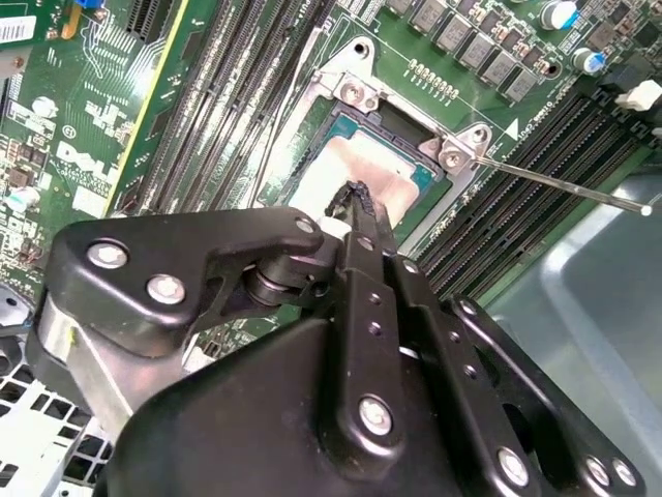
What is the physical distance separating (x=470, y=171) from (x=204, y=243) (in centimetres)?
11.9

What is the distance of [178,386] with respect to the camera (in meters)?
0.06

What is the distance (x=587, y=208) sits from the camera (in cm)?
17.5

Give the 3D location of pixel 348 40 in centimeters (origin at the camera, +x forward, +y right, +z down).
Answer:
(14.4, 0.6, -7.2)

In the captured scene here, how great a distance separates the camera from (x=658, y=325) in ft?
0.44

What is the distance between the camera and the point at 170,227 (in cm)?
8.5

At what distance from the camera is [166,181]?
171mm

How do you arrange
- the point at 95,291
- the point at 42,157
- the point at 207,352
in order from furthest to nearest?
the point at 207,352 → the point at 42,157 → the point at 95,291

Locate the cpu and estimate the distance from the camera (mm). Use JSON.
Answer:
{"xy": [388, 171], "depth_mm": 162}

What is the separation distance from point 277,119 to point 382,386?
11.9 centimetres

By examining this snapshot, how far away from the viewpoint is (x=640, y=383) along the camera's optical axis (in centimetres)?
13.0

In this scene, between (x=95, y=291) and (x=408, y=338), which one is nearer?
(x=95, y=291)

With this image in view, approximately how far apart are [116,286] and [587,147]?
170 millimetres

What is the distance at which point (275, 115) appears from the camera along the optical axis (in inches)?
6.20

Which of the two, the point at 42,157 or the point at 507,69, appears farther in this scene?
the point at 42,157

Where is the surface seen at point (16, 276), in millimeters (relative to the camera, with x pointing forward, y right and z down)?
(205, -159, 16)

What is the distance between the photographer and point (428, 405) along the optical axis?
0.264 ft

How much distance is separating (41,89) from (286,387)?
159mm
